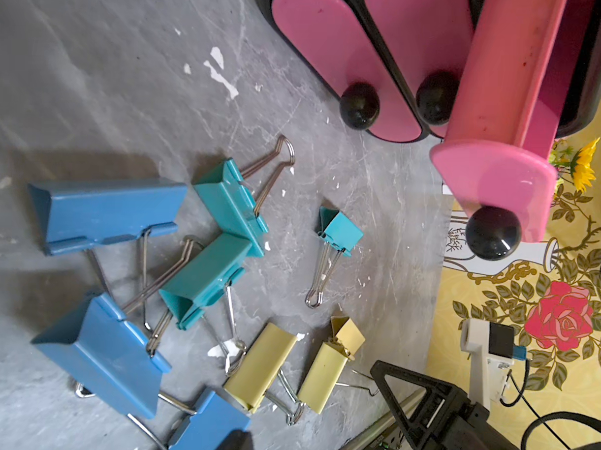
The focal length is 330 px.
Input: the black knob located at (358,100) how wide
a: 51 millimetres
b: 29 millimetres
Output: b
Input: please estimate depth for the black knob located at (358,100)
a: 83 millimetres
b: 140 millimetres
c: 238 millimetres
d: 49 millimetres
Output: c
